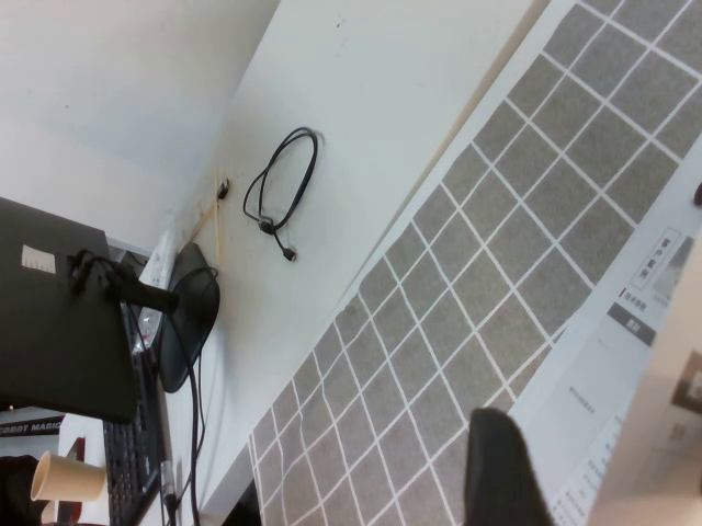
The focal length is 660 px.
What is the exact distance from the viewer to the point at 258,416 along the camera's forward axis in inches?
26.37

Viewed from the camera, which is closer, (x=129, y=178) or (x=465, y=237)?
(x=465, y=237)

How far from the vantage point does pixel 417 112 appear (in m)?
0.606

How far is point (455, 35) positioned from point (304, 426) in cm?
37.2

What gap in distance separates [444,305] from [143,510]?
1.780ft

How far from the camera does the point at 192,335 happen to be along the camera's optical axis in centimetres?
87.1

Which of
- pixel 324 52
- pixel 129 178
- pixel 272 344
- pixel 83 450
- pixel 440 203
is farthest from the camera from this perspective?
pixel 129 178

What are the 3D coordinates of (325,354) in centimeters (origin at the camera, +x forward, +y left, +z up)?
(59.7, 2.2, -7.0)

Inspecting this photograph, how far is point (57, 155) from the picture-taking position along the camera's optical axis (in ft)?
4.275

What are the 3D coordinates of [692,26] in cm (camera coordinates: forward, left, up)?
(38.6, -19.8, 14.4)

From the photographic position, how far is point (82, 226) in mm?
1024

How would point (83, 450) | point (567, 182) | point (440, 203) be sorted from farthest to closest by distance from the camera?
point (83, 450), point (440, 203), point (567, 182)

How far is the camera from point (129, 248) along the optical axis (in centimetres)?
146.0

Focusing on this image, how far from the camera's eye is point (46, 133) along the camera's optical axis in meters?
1.273

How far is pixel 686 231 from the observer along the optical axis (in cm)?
34.6

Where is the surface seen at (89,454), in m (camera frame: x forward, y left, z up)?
(1.096, 0.425, -0.290)

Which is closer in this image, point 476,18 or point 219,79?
point 476,18

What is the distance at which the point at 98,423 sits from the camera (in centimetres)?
111.3

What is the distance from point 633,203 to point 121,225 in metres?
1.236

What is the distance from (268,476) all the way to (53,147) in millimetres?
946

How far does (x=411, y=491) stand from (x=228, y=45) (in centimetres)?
102.8

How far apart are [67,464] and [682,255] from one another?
90.1 centimetres
